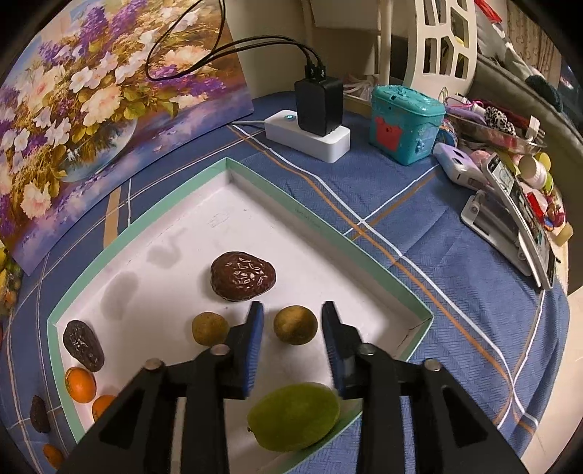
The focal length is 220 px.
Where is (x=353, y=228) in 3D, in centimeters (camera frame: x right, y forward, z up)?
(5.6, 19.2, 1.9)

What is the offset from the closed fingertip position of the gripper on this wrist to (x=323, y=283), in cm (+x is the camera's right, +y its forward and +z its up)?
(2.3, 3.4, 1.2)

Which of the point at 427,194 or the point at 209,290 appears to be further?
the point at 427,194

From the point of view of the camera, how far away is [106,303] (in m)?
0.166

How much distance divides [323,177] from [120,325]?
0.253 m

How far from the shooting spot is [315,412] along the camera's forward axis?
0.089m

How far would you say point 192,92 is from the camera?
273mm

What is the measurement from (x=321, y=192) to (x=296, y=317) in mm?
134

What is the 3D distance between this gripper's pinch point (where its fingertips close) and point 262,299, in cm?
3.8

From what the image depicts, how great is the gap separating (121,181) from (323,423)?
1.360 ft

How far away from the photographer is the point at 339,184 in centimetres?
22.2

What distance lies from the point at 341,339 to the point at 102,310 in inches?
8.97

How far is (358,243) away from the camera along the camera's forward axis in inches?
7.22

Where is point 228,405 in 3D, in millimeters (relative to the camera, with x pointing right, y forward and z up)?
(-42, 120, -104)

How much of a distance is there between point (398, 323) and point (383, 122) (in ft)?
0.739

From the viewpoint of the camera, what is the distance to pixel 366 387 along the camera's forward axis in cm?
6.4

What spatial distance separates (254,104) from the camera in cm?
39.1

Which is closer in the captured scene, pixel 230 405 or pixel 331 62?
pixel 230 405

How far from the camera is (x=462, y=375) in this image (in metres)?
0.110

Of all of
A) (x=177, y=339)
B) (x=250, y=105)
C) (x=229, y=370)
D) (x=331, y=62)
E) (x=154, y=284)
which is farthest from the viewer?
(x=331, y=62)

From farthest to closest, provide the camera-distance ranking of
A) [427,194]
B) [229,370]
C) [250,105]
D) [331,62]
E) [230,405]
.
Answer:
1. [331,62]
2. [250,105]
3. [427,194]
4. [230,405]
5. [229,370]

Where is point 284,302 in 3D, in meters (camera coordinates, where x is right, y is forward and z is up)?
(-0.004, 0.158, -0.037)

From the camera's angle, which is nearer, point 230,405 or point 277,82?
point 230,405

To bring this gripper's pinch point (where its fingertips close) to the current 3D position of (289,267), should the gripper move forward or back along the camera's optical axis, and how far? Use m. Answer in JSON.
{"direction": "forward", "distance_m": 0.044}

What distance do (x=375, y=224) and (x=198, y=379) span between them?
0.182m

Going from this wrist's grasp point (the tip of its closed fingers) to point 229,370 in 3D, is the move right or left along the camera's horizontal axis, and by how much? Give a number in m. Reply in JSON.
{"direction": "left", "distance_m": 0.024}

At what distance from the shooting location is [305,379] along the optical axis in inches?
5.04
